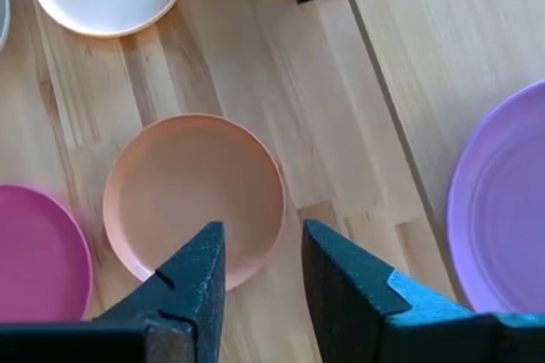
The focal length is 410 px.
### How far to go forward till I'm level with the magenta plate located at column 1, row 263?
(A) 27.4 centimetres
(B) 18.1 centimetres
A

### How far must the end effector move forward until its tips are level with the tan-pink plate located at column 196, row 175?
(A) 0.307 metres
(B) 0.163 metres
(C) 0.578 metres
A

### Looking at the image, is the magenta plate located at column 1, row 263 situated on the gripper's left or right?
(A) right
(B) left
B

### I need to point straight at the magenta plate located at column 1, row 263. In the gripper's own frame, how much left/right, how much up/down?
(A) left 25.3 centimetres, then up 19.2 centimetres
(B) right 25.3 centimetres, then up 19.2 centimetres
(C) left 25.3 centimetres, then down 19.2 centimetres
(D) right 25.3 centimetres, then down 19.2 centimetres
C

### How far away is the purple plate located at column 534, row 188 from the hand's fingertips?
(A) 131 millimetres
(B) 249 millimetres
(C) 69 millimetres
B

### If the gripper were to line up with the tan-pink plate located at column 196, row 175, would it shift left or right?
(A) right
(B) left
B

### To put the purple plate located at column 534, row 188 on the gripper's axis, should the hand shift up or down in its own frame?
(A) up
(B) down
B

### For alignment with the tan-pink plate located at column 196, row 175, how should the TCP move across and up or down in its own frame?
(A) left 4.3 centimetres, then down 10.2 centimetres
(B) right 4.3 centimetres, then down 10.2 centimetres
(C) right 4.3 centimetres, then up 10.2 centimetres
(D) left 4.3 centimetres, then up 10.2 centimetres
A

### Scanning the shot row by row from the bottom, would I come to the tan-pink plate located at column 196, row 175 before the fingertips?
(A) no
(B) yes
A

